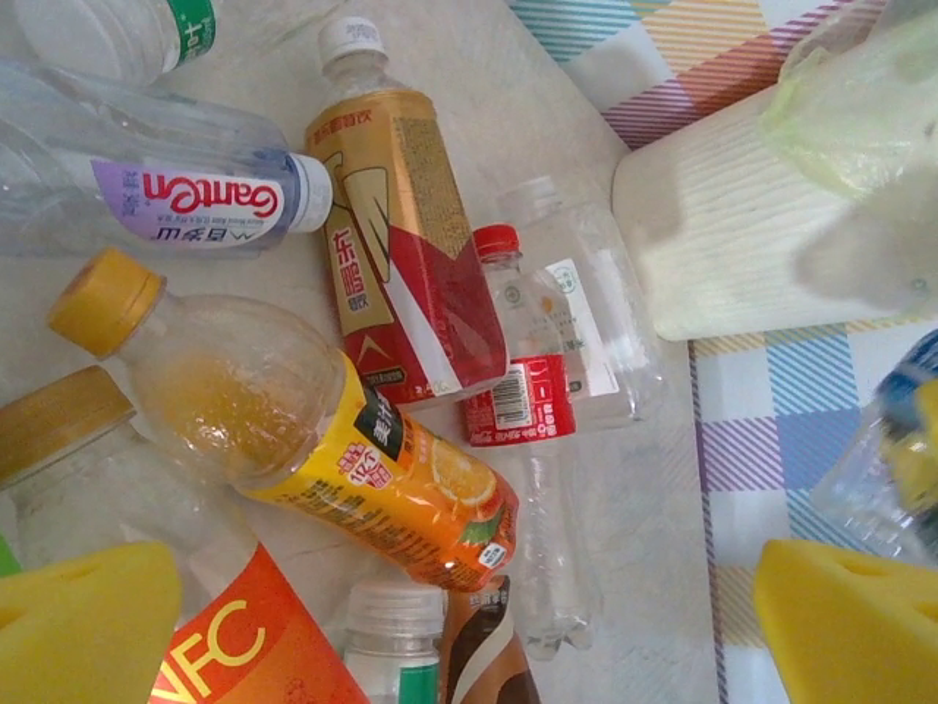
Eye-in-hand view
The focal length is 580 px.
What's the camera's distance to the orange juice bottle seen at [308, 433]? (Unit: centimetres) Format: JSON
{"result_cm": 19}
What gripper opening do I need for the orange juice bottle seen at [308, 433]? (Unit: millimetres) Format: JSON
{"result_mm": 60}
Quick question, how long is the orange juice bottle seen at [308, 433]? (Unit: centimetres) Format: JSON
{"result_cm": 20}
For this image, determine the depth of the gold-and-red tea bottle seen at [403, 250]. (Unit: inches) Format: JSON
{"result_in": 10}
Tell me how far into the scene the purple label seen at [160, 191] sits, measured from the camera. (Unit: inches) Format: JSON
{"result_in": 7}
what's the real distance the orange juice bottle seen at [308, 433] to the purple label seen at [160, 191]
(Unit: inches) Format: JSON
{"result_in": 3}
